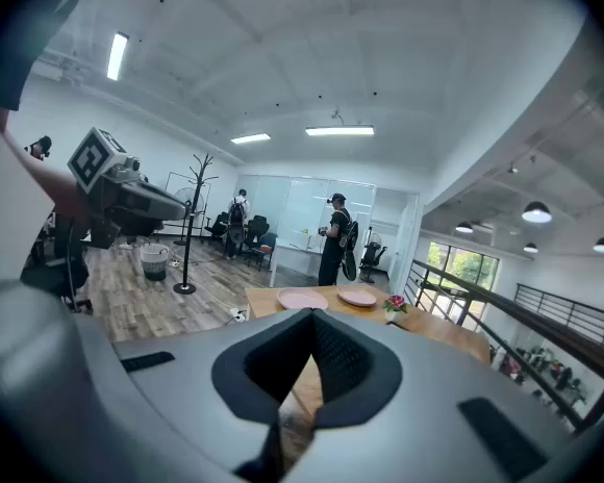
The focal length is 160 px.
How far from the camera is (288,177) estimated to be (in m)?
3.990

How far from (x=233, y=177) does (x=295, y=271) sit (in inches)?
147.41

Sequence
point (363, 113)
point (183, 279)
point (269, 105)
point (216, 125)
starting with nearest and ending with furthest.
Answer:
1. point (183, 279)
2. point (363, 113)
3. point (269, 105)
4. point (216, 125)

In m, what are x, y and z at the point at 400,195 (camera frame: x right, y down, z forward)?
(2.189, -1.030, 3.046)

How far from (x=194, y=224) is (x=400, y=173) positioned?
546.6 cm

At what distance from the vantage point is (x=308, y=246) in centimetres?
252.1

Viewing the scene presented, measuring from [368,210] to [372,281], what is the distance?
2147 millimetres

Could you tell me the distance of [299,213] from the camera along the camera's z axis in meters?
3.840

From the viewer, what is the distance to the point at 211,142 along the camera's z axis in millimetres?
3638

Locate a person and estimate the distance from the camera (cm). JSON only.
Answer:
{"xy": [336, 237], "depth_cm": 220.7}

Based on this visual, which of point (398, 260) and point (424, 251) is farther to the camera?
point (424, 251)

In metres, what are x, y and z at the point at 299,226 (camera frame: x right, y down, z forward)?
(-0.066, -0.369, 3.828)

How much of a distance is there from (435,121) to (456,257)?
5.260 meters

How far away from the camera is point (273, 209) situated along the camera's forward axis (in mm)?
4199

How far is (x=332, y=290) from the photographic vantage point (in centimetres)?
99.8

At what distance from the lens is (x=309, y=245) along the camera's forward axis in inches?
102.85

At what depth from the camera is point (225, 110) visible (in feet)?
9.766

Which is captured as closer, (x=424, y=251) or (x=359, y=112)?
(x=359, y=112)
